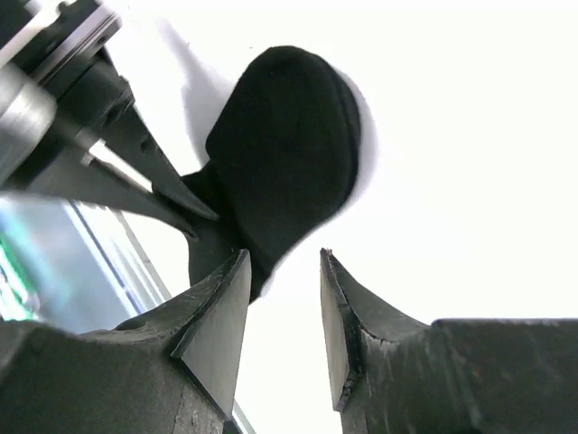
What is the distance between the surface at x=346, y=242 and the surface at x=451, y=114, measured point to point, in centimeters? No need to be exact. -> 8 centimeters
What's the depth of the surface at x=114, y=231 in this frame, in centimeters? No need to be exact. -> 36 centimeters
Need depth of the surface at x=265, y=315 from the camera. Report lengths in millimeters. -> 263 millimeters
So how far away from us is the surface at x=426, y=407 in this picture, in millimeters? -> 37 millimeters
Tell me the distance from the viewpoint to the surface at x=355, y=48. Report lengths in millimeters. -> 156 millimeters
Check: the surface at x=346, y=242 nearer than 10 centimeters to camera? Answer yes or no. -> no
